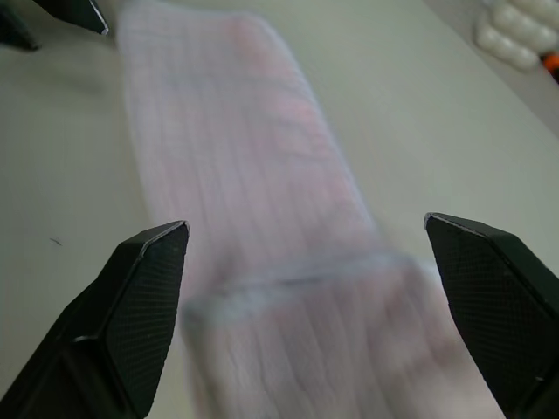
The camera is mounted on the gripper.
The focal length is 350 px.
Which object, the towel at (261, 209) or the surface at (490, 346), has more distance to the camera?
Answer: the towel at (261, 209)
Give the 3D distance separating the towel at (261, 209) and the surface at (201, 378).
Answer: 0.080 metres
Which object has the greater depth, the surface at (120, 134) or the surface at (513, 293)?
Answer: the surface at (120, 134)
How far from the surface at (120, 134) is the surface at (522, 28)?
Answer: 0.496 metres
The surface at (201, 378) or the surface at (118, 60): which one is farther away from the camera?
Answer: the surface at (118, 60)
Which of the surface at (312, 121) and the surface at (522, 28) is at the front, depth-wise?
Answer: the surface at (312, 121)
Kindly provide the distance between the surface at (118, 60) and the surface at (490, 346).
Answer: 0.222 metres
